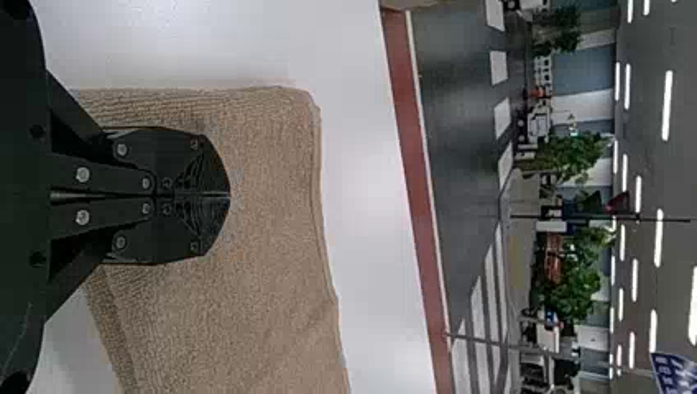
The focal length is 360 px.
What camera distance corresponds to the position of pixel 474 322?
447.5cm

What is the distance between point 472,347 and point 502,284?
2112 mm

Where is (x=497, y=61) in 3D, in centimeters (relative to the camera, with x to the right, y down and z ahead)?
(269.0, -243.1, 641.0)

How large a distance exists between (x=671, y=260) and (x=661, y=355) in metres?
5.011

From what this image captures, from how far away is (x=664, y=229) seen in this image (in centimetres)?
665.0

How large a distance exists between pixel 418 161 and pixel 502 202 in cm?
398.9

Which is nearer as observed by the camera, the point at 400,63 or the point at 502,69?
the point at 400,63

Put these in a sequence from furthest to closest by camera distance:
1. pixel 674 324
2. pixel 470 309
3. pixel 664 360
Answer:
pixel 674 324 > pixel 470 309 > pixel 664 360

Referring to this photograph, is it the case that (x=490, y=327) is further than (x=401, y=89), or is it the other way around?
(x=490, y=327)

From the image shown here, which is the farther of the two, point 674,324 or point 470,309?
point 674,324

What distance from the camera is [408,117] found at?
2.822 metres

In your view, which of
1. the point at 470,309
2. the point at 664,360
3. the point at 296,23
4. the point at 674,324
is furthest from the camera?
the point at 674,324

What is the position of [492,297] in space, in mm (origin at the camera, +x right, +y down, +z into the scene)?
(2227, 1593, 5499)

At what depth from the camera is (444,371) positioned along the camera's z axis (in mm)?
3447

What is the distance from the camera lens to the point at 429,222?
316.8 cm

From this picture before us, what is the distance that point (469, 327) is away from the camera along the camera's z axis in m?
4.265

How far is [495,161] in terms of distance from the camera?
6.021m

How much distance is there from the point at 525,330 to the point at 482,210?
4143 mm

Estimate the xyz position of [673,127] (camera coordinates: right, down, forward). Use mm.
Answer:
(5685, -1199, 6179)

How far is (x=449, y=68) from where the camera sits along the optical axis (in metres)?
3.749

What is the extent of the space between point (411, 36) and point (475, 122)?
229.6 centimetres

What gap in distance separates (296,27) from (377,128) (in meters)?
0.160

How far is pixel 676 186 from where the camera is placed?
604.2cm
